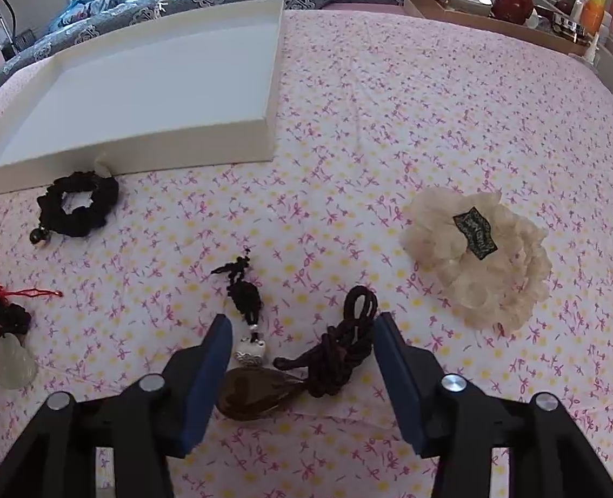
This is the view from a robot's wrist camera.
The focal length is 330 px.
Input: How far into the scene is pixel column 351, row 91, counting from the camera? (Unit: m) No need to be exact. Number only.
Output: 0.24
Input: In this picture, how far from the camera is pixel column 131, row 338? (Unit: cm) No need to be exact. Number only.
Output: 15
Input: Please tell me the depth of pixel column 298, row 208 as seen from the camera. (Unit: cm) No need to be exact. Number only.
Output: 18
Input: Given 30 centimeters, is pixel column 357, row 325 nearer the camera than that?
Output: Yep
